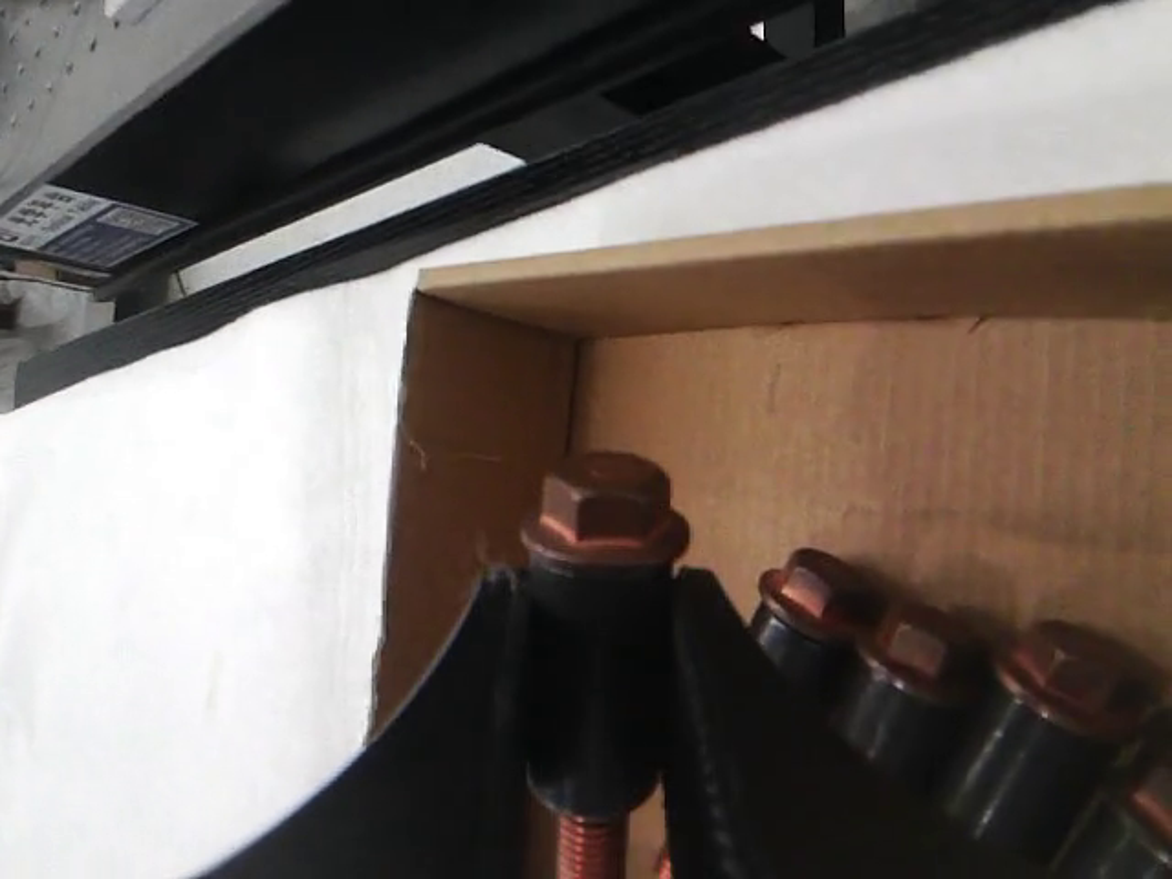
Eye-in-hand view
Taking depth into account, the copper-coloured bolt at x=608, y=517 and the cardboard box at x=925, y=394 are 8 cm apart.
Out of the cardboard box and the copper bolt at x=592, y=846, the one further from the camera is the cardboard box.
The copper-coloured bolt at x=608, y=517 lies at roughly 10 cm from the camera.
